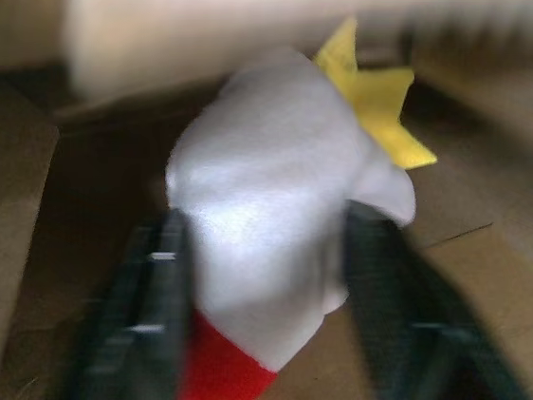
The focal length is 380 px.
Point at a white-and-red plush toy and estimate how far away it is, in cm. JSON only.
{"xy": [267, 230], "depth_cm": 8.7}
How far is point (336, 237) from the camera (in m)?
0.092
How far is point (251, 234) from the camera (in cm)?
8.7
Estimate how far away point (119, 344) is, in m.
0.061
